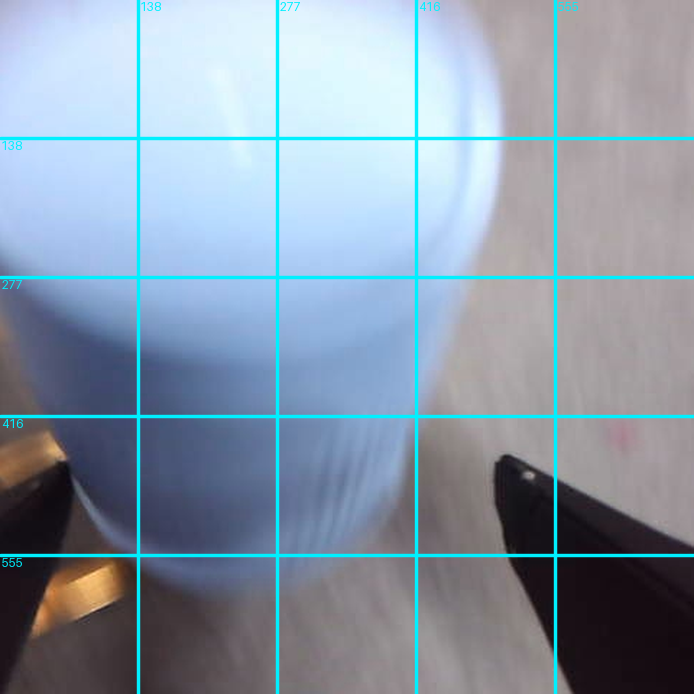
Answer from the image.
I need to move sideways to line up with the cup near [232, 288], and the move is 1.8 cm to the left.
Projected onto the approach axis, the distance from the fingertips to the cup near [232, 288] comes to 9.6 cm.
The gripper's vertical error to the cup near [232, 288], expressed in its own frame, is 1.4 cm up.
